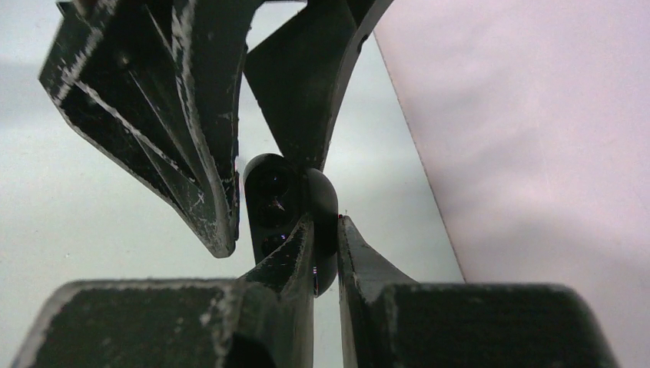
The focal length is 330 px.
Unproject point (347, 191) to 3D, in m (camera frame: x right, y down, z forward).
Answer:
(0.035, 0.012, 0.516)

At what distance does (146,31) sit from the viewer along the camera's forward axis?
0.09m

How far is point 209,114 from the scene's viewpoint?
93 millimetres

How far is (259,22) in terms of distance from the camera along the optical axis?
1.852 feet

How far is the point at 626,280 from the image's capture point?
0.36 m

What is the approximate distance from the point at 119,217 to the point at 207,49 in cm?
35.5

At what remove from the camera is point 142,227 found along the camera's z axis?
1.220ft

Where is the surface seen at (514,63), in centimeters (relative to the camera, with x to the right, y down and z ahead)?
(26.2, -16.7, 45.1)

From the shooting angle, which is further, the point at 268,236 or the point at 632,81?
the point at 632,81

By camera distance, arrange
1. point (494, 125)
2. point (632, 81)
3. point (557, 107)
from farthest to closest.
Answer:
point (494, 125) → point (557, 107) → point (632, 81)

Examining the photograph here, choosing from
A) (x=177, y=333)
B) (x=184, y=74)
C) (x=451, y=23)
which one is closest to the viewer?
(x=177, y=333)

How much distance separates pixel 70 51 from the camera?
0.300 feet

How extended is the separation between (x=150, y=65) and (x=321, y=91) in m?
0.07

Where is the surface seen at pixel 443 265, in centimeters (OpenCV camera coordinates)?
(19.7, 13.5, 54.5)

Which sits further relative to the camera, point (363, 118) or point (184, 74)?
point (363, 118)

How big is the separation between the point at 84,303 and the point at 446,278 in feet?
1.87

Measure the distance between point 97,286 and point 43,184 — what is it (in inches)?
16.23

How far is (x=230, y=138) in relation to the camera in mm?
104

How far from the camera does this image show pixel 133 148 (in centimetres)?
12.1

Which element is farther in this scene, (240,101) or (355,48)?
(240,101)

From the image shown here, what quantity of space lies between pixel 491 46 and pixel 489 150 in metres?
0.15

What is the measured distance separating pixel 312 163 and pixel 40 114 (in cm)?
37.4

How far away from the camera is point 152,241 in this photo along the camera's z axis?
0.37 metres
